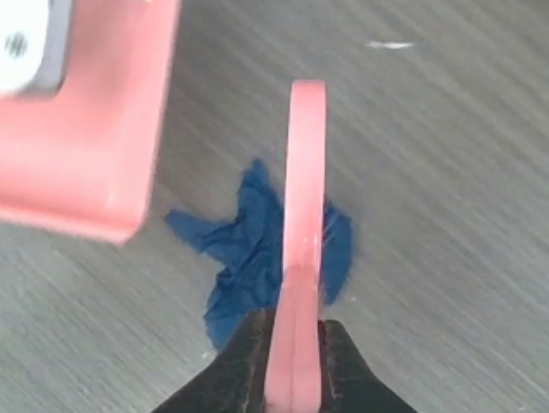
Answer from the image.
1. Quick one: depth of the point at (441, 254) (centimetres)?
roughly 36.4cm
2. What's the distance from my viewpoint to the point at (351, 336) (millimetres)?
roughly 359mm
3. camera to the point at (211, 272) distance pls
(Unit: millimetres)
roughly 370mm
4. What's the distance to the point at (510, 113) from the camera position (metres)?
roughly 0.377m
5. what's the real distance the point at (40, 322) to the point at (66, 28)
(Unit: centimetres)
roughly 20.8cm
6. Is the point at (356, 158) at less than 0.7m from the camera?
yes
